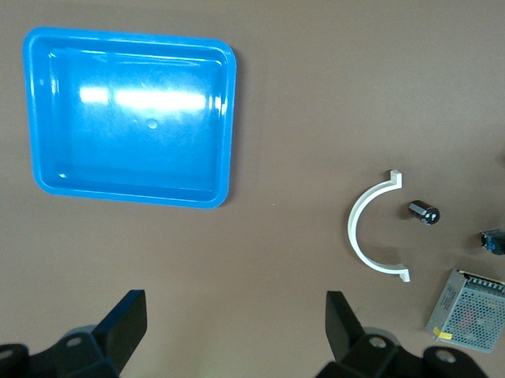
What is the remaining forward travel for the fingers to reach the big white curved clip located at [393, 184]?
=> 33.8 cm
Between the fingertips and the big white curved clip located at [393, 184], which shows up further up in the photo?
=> The big white curved clip located at [393, 184]
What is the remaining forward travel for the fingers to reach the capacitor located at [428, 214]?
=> 31.4 cm
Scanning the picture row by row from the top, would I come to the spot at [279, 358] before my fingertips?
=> No
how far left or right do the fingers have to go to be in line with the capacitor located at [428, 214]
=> Right by 28.2 cm
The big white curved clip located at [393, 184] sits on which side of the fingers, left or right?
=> Right
